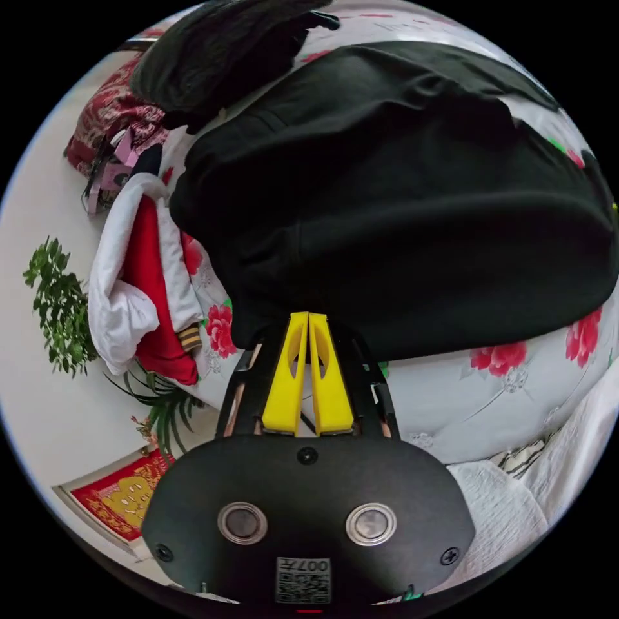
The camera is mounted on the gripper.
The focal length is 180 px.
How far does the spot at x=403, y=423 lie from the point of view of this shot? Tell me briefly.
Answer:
Estimated at 158 millimeters.
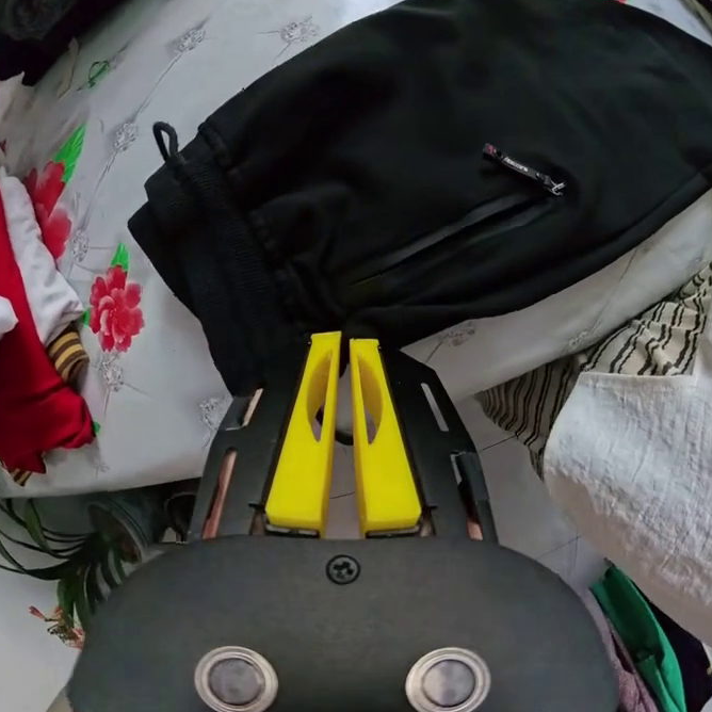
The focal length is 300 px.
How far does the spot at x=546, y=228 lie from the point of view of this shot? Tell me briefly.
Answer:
Estimated at 156 millimeters.
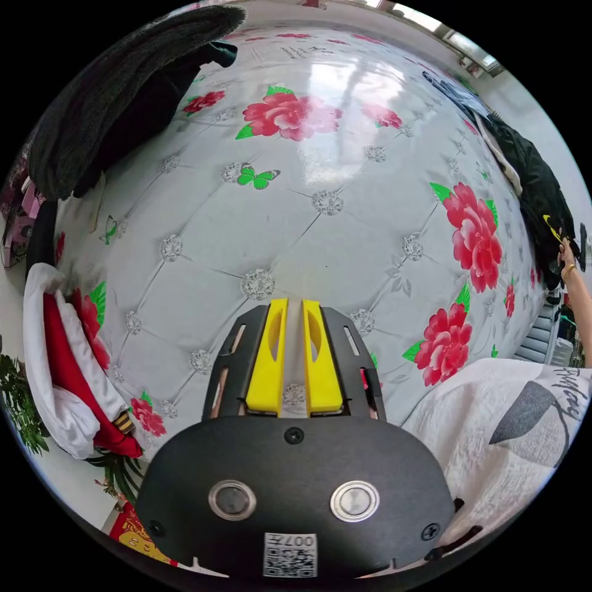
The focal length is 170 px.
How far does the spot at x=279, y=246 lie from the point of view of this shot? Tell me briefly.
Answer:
Estimated at 187 millimeters.
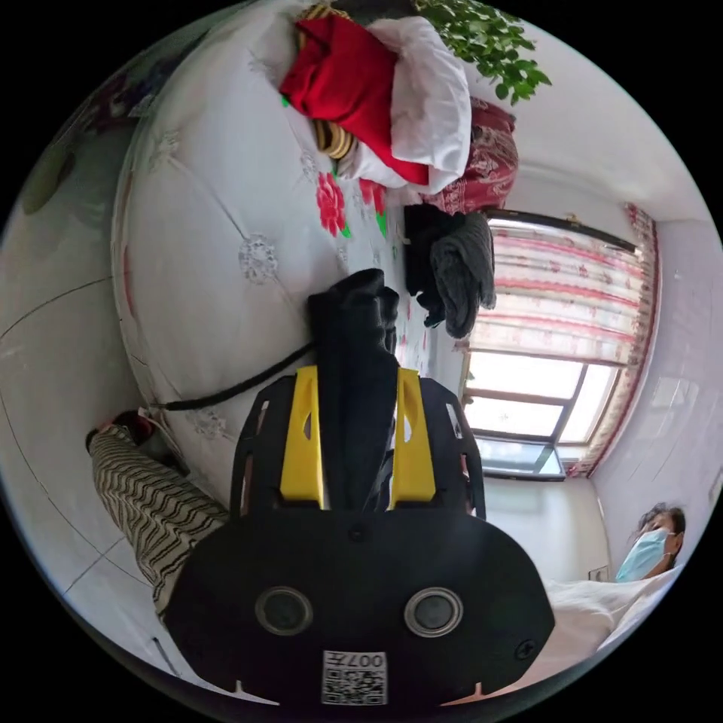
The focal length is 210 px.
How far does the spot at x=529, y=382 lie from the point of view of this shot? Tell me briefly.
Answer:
Estimated at 2099 millimeters.
